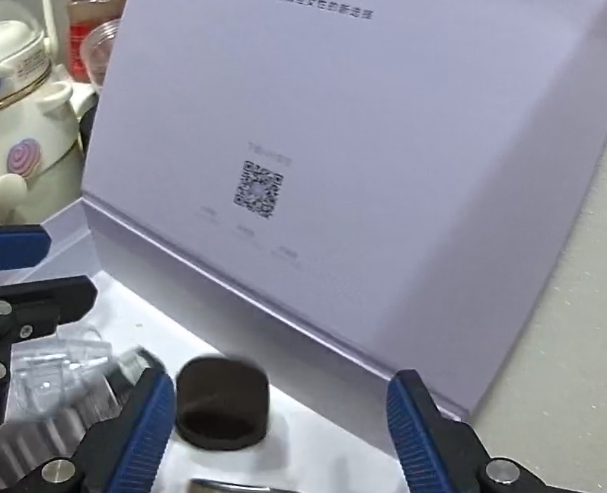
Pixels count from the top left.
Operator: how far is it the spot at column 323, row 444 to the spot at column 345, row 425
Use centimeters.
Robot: 1.4 cm
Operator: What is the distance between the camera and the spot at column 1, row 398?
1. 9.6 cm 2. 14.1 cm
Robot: 1
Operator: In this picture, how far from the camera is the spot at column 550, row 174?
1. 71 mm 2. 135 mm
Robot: 2
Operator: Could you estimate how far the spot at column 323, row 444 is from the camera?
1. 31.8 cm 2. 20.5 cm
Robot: 2
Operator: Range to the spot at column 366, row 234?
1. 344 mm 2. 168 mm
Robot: 2
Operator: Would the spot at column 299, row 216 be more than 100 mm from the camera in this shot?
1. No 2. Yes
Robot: 2
